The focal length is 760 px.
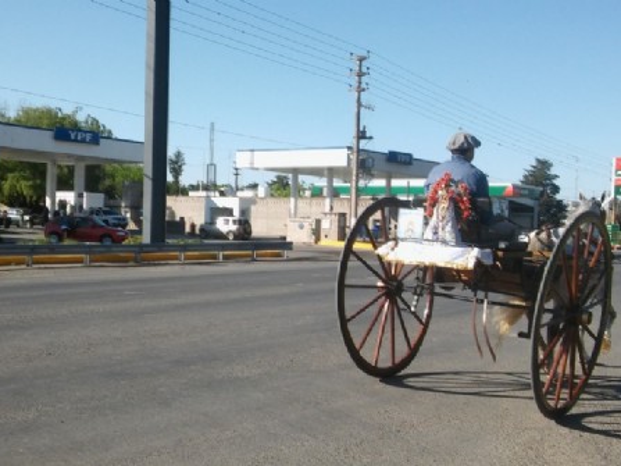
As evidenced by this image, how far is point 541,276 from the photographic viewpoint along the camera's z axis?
6182 mm

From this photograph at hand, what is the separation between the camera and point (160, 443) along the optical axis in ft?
16.1

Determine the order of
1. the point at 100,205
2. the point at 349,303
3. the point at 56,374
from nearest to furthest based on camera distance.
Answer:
the point at 56,374
the point at 349,303
the point at 100,205

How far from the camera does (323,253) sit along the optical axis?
118ft

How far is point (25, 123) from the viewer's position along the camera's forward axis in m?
71.0

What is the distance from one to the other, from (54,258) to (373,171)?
107 ft

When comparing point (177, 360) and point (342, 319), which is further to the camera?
point (177, 360)

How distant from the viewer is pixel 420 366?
7815 millimetres

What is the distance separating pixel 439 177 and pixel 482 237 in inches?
24.5

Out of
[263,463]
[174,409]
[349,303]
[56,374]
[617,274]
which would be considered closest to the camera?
[263,463]

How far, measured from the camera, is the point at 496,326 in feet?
22.9

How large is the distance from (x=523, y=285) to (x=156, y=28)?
909 inches

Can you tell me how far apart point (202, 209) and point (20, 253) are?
44.2 meters

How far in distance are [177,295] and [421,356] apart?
6.64 meters

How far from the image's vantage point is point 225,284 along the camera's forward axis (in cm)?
1669

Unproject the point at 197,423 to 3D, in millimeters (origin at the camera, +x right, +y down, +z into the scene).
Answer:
(-799, 1352, 5404)

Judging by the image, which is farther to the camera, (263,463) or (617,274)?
(617,274)

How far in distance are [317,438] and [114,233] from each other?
31.3 meters

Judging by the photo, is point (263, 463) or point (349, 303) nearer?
point (263, 463)

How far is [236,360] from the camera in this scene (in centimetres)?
774

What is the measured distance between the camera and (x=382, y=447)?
16.5ft

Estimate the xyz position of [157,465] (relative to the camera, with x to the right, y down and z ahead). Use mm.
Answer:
(-905, 1375, 4511)

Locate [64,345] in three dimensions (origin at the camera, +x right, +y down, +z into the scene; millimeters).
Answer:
(-2647, 1212, 8214)
